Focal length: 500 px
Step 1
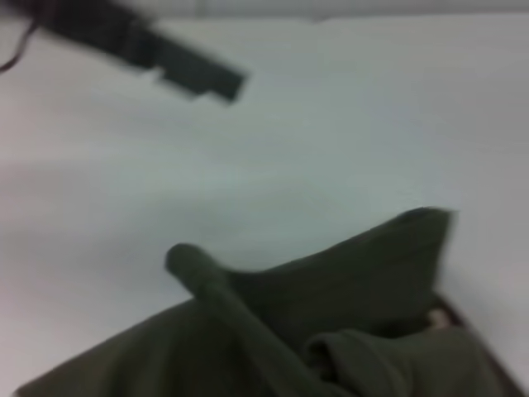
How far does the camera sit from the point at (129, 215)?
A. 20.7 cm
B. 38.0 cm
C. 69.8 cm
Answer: B
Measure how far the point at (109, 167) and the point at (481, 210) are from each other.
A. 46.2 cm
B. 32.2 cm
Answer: B
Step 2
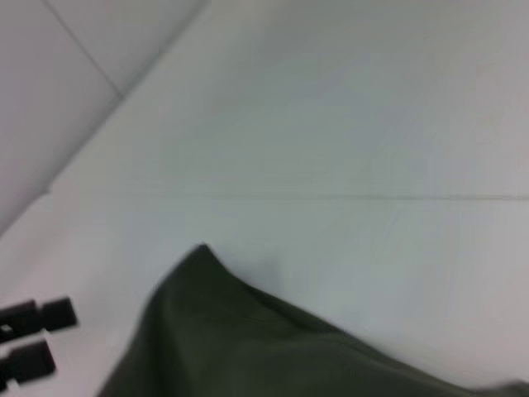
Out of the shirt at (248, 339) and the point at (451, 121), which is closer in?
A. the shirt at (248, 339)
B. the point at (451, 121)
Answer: A
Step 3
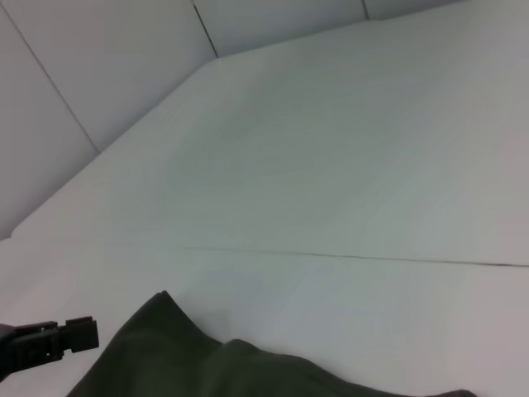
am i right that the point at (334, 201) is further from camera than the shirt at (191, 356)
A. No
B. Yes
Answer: B
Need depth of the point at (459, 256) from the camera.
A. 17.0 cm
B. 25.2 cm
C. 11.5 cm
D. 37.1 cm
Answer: D
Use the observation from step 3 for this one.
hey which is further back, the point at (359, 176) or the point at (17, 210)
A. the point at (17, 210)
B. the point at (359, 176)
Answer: A
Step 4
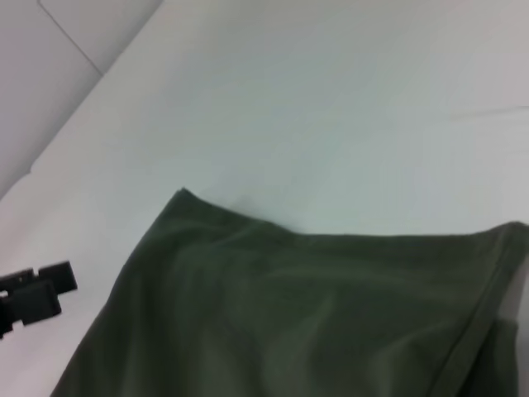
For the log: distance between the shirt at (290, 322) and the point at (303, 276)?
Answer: 3.2 cm
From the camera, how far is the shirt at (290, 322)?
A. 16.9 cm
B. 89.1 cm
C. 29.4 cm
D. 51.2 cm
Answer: C
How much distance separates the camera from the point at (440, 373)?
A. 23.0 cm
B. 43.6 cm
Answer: A
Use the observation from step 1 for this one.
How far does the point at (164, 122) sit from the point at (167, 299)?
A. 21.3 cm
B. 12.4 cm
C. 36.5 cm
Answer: A
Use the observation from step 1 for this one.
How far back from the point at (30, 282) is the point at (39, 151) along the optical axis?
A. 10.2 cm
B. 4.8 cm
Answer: A
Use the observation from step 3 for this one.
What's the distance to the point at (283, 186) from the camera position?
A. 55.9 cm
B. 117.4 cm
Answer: A
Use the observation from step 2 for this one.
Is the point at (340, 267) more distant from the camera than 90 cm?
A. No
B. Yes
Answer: A
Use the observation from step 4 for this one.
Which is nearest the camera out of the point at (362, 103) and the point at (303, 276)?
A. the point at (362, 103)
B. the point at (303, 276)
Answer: B
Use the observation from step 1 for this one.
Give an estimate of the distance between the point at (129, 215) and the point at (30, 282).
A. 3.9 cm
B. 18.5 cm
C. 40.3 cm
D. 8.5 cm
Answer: D
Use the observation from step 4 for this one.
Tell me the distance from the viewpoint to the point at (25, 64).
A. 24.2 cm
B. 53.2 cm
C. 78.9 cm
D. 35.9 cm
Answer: C
